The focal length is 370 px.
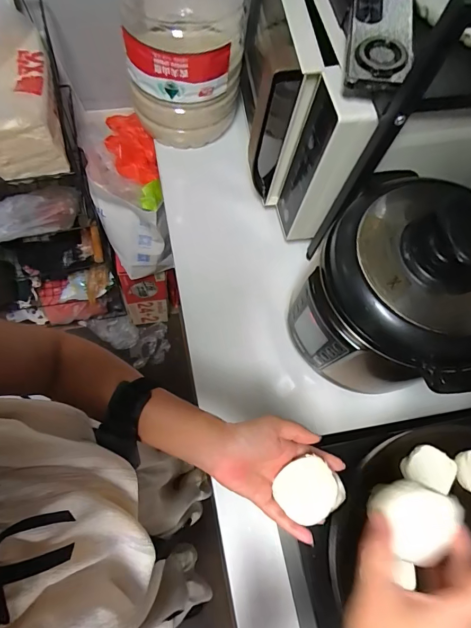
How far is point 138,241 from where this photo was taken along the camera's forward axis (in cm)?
95.4

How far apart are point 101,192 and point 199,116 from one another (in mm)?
279

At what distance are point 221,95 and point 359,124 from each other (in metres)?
0.341

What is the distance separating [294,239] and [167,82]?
0.368 metres

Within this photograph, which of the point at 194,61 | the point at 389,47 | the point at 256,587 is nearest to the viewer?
the point at 389,47

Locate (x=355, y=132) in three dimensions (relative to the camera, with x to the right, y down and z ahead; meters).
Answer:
(0.154, -0.233, 0.524)

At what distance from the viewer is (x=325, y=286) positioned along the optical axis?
0.542 metres

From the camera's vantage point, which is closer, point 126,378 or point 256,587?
point 126,378

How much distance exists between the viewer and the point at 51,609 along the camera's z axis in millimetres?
212

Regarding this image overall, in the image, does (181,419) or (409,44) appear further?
(409,44)

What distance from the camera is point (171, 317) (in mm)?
1416

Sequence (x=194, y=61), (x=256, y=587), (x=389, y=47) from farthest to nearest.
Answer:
(x=194, y=61) → (x=256, y=587) → (x=389, y=47)

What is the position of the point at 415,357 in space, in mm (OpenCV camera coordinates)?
(223, 58, 487)

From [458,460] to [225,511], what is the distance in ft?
1.137

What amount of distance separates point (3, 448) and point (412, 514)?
1.009 ft

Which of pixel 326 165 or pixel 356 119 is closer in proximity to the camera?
pixel 356 119

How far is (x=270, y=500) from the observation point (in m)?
0.372

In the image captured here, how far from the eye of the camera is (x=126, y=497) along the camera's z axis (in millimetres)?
325

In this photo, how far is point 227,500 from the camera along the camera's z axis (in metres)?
0.600

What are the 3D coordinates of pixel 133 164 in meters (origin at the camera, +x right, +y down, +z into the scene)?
(-0.245, -0.350, 0.891)

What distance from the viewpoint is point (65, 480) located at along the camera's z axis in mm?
245

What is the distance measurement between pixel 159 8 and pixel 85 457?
2.936ft

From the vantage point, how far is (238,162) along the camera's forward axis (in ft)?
2.916
